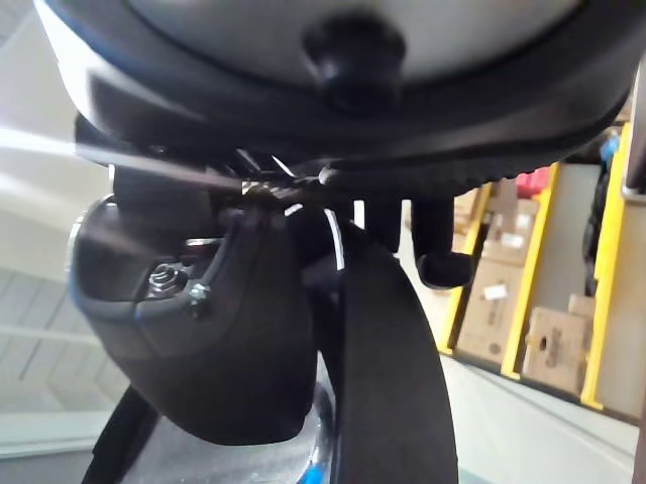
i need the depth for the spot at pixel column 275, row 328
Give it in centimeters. 6.8 centimeters
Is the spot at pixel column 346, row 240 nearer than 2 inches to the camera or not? no
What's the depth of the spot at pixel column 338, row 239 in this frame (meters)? 0.085 meters
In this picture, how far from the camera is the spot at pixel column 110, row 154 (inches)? 2.4 inches
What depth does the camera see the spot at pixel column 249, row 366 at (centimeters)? 6.7 centimeters
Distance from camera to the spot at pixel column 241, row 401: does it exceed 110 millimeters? no
